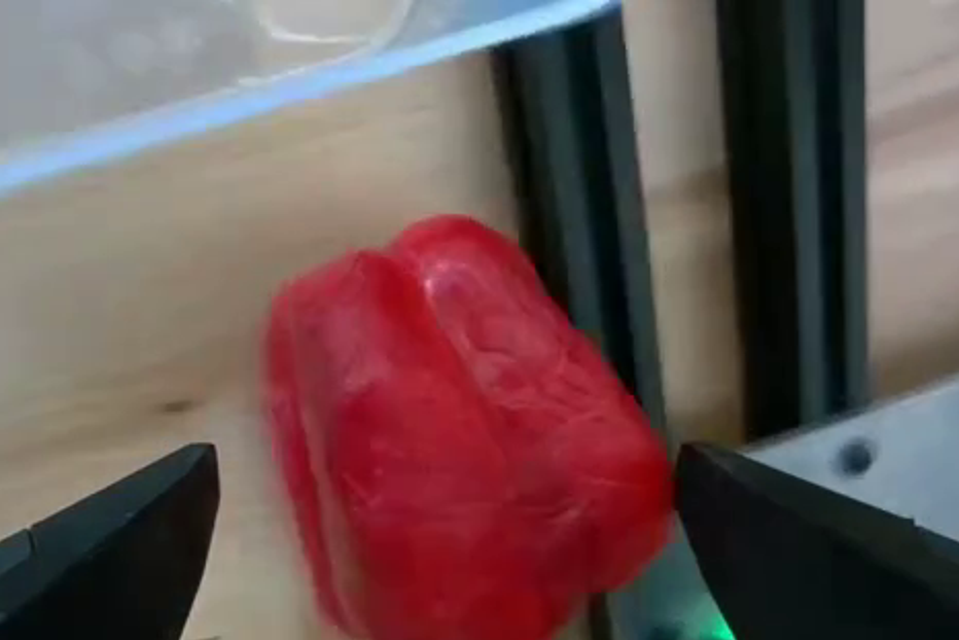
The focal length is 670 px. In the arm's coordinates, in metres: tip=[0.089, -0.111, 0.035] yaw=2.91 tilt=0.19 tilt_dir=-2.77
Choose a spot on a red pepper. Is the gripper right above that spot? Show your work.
Red pepper: pixel (455, 453)
Going straight down, the gripper lands at: (464, 483)
Gap right in the picture ≈ -0.003 m
Gap up in the picture ≈ 0.007 m
Picture right, in the arm's axes = (cos(yaw), sin(yaw)) = (cos(2.91), sin(2.91)) = (-0.973, 0.230)
Picture up, in the arm's axes = (-sin(yaw), cos(yaw)) = (-0.230, -0.973)
Move = gap right * picture right + gap up * picture up = -0.003 * (-0.973, 0.230) + 0.007 * (-0.230, -0.973) = (0.001, -0.008) m
New position = tip + move = (0.089, -0.111) + (0.001, -0.008) = (0.090, -0.119) m
Distance to move = sqrt(0.001^2 + (-0.008)^2) = 0.008 m
Lined up (within 0.02 m)? 0.008 < 0.02, so yes
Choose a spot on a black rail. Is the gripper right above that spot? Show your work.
Black rail: pixel (569, 229)
Going straight down, the gripper lands at: (464, 483)
Gap right in the picture ≈ 0.033 m
Gap up in the picture ≈ 0.039 m
Picture right, in the arm's axes = (cos(yaw), sin(yaw)) = (cos(2.91), sin(2.91)) = (-0.973, 0.230)
Picture up, in the arm's axes = (-sin(yaw), cos(yaw)) = (-0.230, -0.973)
Move = gap right * picture right + gap up * picture up = 0.033 * (-0.973, 0.230) + 0.039 * (-0.230, -0.973) = (-0.041, -0.030) m
New position = tip + move = (0.089, -0.111) + (-0.041, -0.030) = (0.048, -0.141) m
Distance to move = sqrt((-0.041)^2 + (-0.030)^2) = 0.051 m
Lined up (within 0.02 m)? 0.051 >= 0.02, so no
